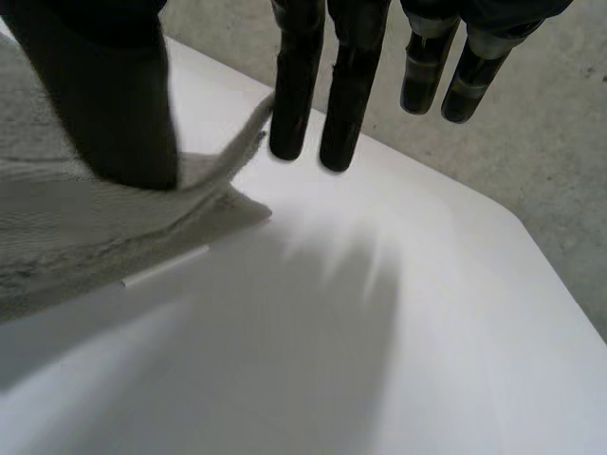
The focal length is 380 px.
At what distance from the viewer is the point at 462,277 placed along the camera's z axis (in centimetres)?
31.1

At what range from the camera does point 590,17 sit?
481mm

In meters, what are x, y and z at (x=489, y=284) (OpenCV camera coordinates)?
(0.164, 0.052, 0.321)

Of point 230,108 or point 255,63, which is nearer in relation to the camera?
point 230,108

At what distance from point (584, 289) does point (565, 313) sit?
35.0 centimetres

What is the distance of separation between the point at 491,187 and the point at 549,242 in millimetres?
130

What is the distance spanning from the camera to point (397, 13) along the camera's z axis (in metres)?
0.539

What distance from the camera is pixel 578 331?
1.039ft

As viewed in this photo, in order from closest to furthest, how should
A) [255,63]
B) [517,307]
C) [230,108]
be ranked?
[517,307], [230,108], [255,63]

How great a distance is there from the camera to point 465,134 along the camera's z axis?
57.2cm

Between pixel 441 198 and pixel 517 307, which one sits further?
pixel 441 198

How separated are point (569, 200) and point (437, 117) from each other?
237 millimetres

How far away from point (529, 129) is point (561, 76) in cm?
7.7

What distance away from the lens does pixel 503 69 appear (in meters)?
0.527

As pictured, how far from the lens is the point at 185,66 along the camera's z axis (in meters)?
0.524

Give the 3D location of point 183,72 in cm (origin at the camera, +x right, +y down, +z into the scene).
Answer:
(-15.6, -20.3, 49.7)

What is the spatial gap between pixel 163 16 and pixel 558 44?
0.609 m

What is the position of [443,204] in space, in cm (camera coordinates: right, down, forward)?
(17.9, -2.5, 46.6)

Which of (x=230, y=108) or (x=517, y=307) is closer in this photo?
(x=517, y=307)

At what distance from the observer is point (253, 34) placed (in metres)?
0.606

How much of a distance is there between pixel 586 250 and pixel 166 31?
783 mm

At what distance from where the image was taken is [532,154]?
1.825 ft

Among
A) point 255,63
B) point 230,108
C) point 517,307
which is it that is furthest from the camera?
point 255,63
